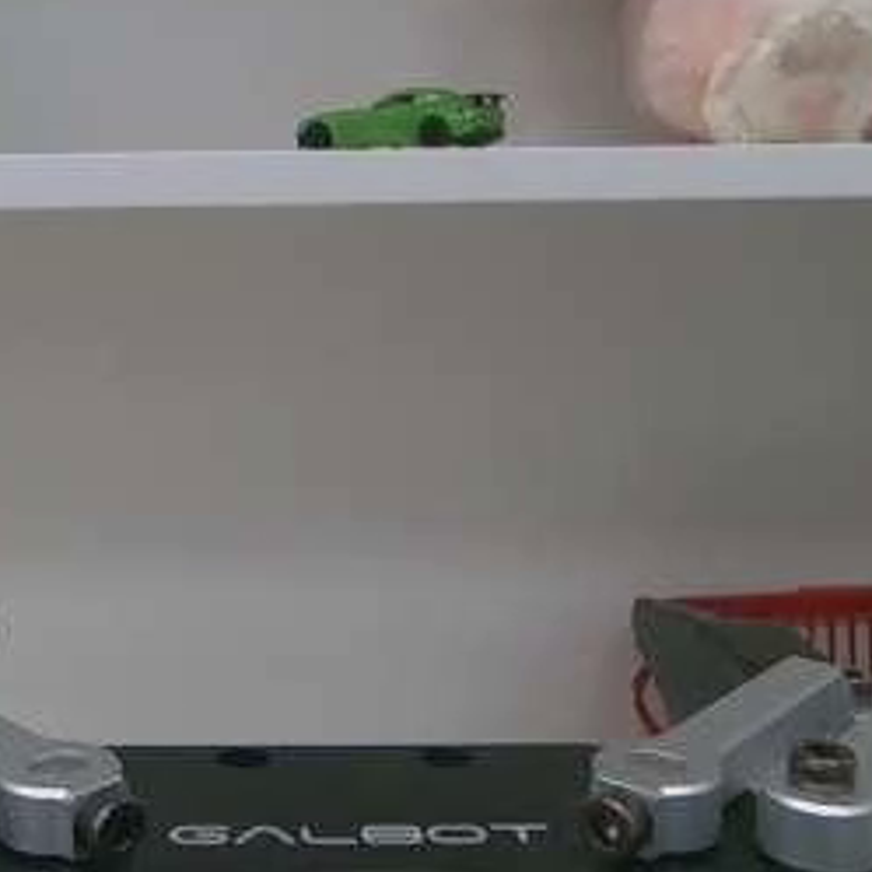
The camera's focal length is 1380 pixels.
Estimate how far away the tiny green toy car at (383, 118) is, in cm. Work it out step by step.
Physical size ≈ 7.6 cm
Edge pixels: (305, 121), (501, 115)
Apparent size = sqrt((501 - 305)^2 + (121 - 115)^2) = 196 px
Depth = focal length * physical size / apparent size = 1380 * 7.6 / 196 = 53.5 cm
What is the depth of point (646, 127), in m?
0.701
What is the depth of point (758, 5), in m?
0.500
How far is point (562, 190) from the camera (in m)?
0.464
